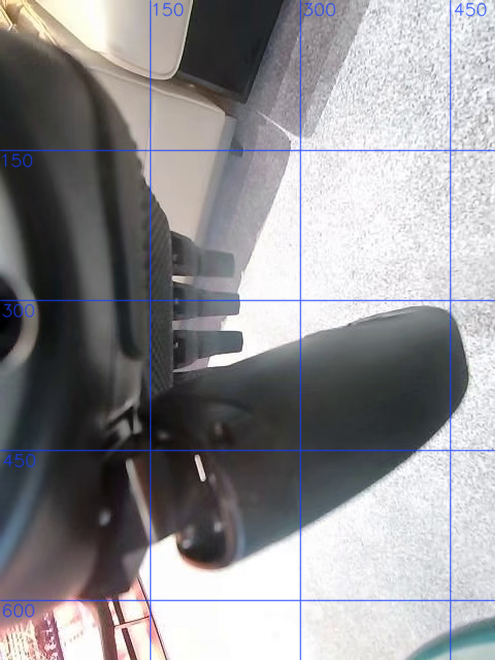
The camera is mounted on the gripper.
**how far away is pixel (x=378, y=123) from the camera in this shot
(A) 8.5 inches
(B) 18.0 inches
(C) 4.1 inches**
(B) 18.0 inches

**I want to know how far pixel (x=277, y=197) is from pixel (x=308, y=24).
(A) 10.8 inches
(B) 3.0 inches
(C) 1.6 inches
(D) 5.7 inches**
(A) 10.8 inches

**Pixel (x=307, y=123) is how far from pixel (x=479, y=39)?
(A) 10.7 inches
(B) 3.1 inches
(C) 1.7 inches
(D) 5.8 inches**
(A) 10.7 inches

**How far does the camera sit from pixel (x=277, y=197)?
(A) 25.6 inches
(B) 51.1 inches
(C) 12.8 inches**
(A) 25.6 inches

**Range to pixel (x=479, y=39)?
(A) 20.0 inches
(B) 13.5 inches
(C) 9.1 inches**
(B) 13.5 inches

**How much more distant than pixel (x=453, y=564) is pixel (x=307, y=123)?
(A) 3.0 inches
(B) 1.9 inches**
(A) 3.0 inches

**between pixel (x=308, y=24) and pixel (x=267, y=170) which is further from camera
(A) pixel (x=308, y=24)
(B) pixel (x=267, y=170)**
(B) pixel (x=267, y=170)

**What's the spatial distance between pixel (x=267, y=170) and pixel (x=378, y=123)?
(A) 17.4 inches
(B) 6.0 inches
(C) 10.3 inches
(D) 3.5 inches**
(C) 10.3 inches

